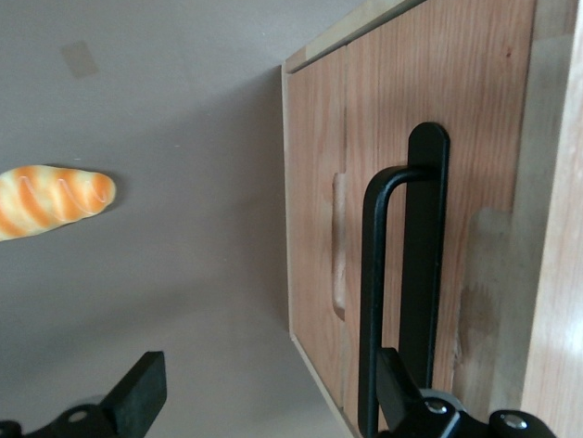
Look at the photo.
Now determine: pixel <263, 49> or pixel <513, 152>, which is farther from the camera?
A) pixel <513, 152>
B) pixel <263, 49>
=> B) pixel <263, 49>
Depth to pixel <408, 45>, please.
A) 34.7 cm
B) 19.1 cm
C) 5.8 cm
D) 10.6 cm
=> B) 19.1 cm
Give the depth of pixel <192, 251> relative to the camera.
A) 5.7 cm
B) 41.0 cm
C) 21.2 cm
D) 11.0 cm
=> B) 41.0 cm
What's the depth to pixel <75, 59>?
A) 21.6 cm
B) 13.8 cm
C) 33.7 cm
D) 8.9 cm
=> C) 33.7 cm
